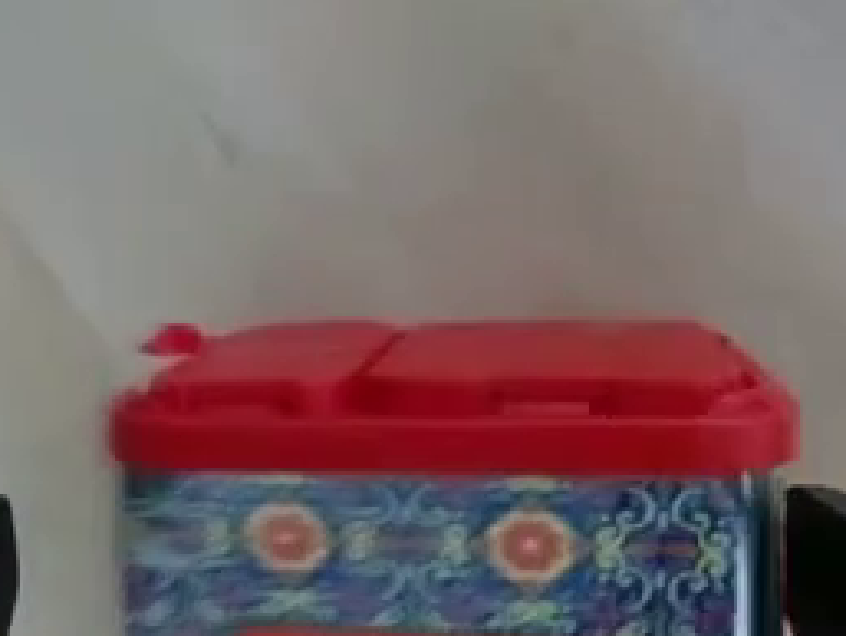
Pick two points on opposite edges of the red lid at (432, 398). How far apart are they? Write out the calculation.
True span: about 6.0 cm
Edge pixels: (123, 398), (791, 398)
Span in pixels = 791 - 123 = 668 px
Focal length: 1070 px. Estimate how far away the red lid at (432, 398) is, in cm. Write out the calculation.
Depth = focal length * true span / span in pixels = 1070 * 6.0 / 668 = 9.6 cm
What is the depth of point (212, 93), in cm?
13.8
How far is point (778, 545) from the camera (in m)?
0.096
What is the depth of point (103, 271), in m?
0.145
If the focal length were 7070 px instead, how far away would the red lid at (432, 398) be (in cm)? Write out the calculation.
Depth = focal length * true span / span in pixels = 7070 * 6.0 / 668 = 63.5 cm
